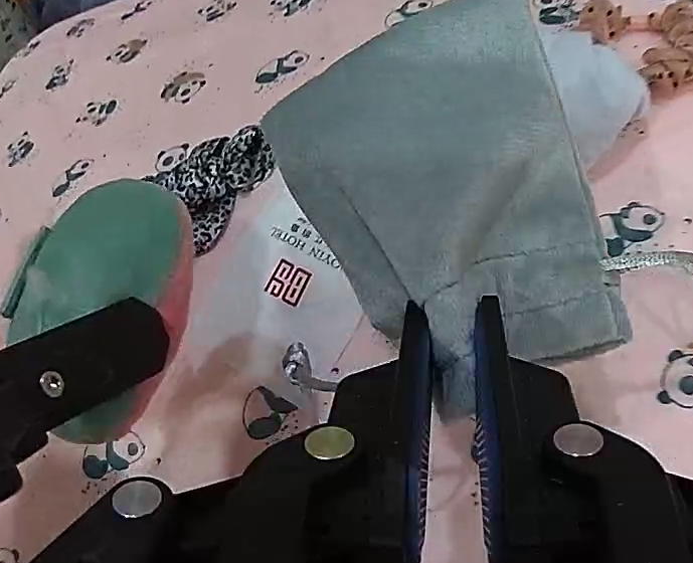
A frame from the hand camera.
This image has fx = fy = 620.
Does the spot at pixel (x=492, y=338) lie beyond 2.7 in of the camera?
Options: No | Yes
Yes

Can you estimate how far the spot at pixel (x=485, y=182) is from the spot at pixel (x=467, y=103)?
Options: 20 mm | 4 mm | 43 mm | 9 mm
20 mm

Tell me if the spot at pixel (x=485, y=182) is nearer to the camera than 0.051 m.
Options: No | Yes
No

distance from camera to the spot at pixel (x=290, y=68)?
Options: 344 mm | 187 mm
344 mm

